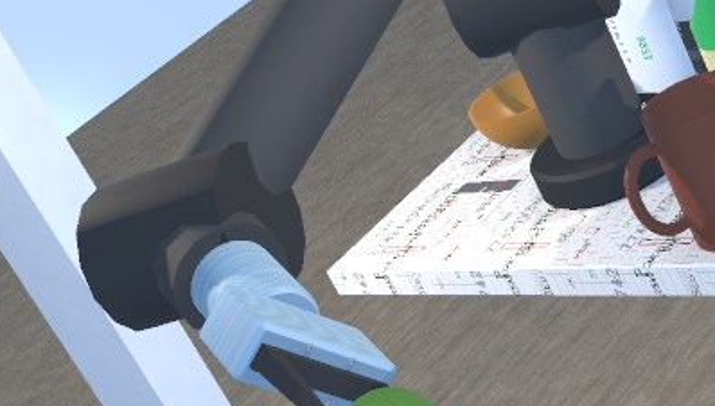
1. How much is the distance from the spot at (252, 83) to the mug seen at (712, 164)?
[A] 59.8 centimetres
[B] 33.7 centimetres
[B] 33.7 centimetres
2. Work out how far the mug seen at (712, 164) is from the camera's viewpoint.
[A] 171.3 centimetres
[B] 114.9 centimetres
[B] 114.9 centimetres
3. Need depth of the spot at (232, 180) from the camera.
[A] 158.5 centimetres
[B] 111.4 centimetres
[B] 111.4 centimetres
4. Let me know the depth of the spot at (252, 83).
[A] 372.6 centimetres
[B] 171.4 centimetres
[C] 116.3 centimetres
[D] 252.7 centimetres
[C] 116.3 centimetres
